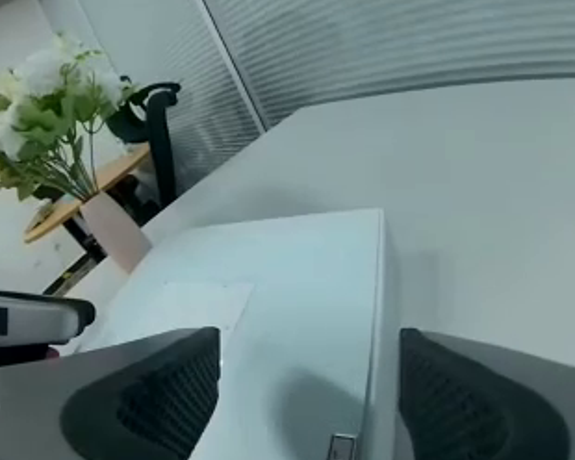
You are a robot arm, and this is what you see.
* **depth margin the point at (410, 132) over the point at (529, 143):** 13.0 centimeters.
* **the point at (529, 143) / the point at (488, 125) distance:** 7.6 centimeters.
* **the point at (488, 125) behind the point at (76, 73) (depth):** 11.8 centimeters.
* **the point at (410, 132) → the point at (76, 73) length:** 43.8 centimeters.
